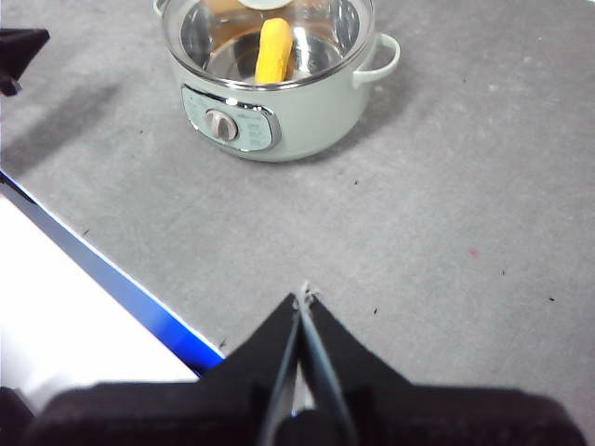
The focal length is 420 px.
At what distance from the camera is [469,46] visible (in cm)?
63.7

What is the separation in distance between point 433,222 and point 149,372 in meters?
0.348

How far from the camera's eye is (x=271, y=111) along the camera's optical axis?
44.8cm

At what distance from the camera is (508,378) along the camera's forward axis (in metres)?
0.407

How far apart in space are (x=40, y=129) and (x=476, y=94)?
1.975ft

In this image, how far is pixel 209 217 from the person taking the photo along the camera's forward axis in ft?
1.648

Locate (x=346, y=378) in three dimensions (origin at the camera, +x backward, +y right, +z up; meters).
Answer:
(-0.081, 0.008, -0.030)

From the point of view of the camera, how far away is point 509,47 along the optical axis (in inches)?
24.92

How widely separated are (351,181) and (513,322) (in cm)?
23.7

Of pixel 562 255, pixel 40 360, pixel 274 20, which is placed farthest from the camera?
pixel 274 20

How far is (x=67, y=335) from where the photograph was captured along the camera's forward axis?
1.423 feet

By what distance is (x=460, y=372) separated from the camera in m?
0.411

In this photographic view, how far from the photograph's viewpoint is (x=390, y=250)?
476 mm

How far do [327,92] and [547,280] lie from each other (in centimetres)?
31.1

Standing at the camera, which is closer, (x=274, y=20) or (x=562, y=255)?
(x=562, y=255)

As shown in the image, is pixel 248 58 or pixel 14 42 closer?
pixel 14 42

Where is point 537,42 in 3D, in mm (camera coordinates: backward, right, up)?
(-638, 353, 273)

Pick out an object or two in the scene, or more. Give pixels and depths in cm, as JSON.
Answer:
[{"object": "pot", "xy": [280, 103], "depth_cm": 44.0}, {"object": "yellow corn", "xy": [274, 51], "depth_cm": 52.3}]
